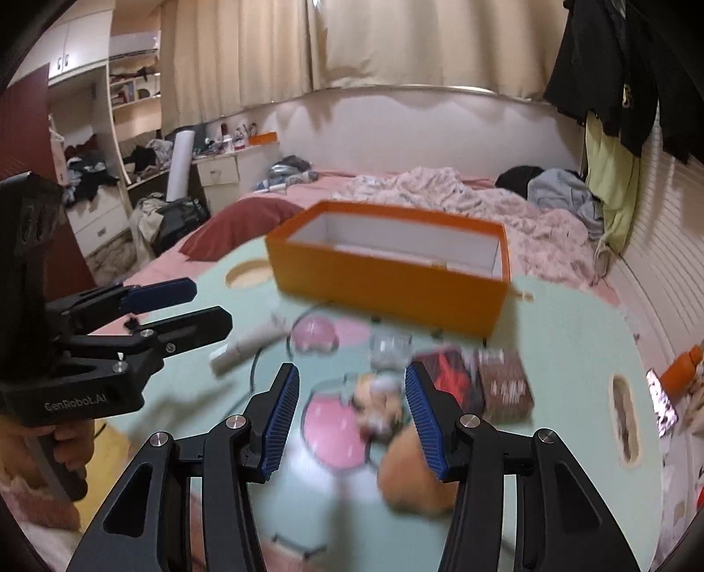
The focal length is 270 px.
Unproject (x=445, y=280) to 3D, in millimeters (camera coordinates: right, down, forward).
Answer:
(74, -15, 204)

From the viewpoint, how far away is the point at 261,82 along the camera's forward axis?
123.0cm

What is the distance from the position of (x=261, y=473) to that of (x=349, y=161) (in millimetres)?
1689

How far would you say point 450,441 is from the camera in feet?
0.23

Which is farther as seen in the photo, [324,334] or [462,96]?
[462,96]

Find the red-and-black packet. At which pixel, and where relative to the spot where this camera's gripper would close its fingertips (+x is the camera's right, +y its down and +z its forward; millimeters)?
[448,378], offset (63, 16, 35)

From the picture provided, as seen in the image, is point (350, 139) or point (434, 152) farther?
point (350, 139)

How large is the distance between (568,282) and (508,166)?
0.93 meters

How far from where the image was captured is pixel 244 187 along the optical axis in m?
1.44

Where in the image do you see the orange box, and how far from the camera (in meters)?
(391, 263), 0.217 meters

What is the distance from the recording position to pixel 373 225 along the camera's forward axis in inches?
13.55

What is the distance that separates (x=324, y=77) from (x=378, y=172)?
69.1 cm

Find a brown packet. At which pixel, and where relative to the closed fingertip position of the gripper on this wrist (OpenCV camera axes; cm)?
(505, 387), offset (10.5, 2.5, 2.9)

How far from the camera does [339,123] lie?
136.0 cm

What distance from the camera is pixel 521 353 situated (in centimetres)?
20.6

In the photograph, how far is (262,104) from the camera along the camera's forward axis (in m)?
1.38

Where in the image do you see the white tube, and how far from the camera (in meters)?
(247,347), 0.218 meters

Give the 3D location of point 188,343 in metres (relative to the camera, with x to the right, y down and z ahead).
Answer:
(-0.075, 0.020, 0.107)

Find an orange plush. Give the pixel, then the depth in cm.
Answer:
[413, 474], 11.3 cm

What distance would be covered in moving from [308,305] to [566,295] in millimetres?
317

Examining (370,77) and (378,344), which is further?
(370,77)

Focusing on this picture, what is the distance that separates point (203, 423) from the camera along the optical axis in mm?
170
